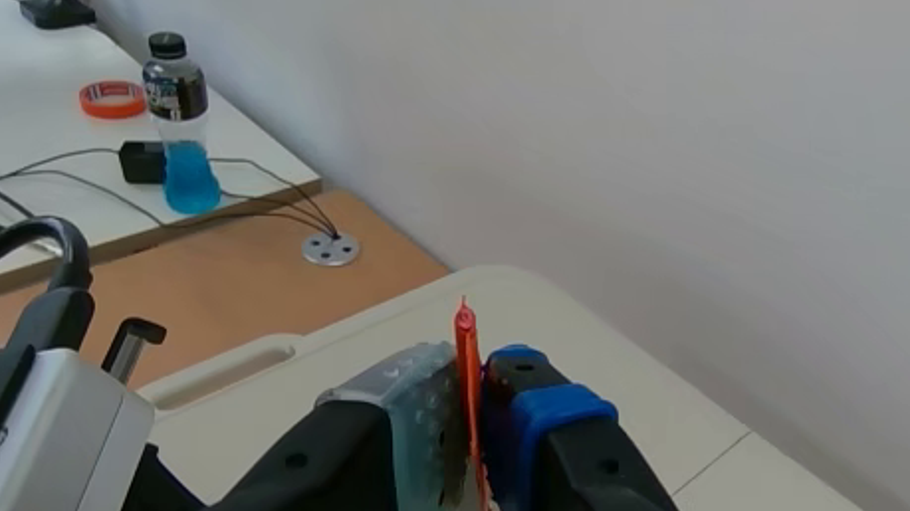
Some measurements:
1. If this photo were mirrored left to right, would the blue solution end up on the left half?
no
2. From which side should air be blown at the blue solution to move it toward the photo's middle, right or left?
left
